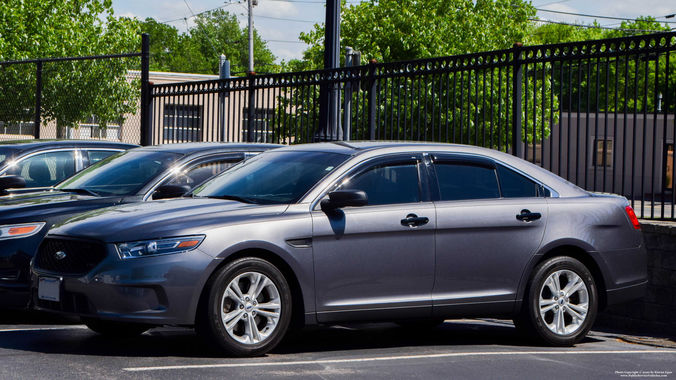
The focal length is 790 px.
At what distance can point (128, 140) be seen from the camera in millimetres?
29875

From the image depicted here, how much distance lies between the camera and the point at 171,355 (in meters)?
5.34

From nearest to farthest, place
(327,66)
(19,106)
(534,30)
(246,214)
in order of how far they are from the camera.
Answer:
(246,214)
(327,66)
(19,106)
(534,30)

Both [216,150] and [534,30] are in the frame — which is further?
[534,30]

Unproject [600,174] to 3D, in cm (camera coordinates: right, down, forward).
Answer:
(1012, -60, 3042)

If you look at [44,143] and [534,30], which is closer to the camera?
[44,143]

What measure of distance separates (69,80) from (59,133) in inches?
286

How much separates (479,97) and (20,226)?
18212 millimetres

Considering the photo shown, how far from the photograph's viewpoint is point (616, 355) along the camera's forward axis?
5.98 metres

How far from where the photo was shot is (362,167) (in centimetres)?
589

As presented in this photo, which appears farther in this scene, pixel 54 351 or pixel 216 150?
pixel 216 150

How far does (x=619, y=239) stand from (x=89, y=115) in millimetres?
14265

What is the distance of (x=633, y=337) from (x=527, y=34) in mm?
30069

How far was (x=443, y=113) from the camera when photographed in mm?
23703

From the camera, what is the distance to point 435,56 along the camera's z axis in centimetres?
2864

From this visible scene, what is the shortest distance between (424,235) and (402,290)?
0.43m

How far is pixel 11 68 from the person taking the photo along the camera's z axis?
766 inches

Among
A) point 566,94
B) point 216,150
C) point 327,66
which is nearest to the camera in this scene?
point 216,150

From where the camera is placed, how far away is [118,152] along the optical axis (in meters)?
8.55

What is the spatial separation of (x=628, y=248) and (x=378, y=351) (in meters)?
2.32

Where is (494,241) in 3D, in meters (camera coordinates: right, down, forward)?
(1.20, 0.39, 6.04)

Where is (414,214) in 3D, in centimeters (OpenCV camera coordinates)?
(56, 18, 578)

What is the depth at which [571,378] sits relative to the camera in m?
5.05
